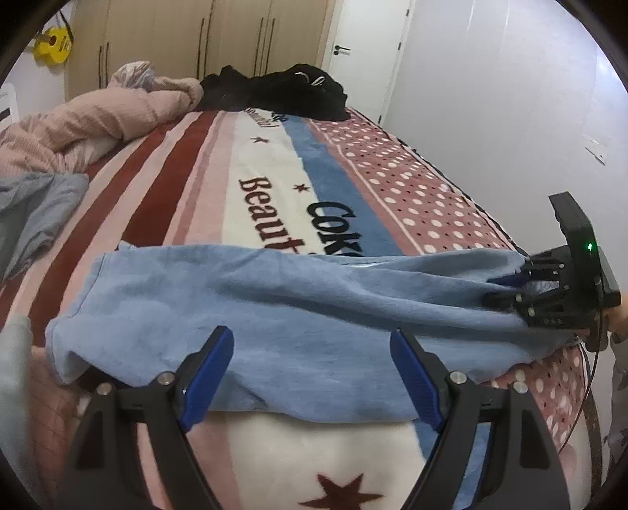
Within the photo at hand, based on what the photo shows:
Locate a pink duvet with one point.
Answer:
[97,122]

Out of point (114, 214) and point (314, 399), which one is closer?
point (314, 399)

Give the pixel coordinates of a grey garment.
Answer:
(35, 211)

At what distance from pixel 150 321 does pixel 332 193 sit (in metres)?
0.31

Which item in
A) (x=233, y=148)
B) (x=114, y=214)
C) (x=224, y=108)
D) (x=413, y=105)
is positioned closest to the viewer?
(x=114, y=214)

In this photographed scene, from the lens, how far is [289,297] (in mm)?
192

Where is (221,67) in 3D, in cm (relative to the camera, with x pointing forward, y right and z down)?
(121.3, -65.4, -142.8)

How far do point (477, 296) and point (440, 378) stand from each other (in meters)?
0.19

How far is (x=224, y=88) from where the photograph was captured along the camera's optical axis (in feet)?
2.35

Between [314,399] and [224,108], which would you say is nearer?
[314,399]

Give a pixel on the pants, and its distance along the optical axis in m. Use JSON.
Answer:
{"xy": [297, 301], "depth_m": 0.192}

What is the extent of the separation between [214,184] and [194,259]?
0.20 metres

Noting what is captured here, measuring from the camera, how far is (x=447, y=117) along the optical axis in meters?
1.60

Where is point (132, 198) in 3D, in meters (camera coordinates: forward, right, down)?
(0.311, -0.302, -0.111)

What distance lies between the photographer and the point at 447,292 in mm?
220

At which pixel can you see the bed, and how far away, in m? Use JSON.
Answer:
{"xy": [412, 188], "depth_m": 0.435}

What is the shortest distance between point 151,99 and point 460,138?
2.10 m

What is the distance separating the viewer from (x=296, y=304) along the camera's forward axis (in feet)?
0.63

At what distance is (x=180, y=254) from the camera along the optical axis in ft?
0.69

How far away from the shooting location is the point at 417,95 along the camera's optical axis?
185.1cm

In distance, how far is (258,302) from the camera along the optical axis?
0.19m
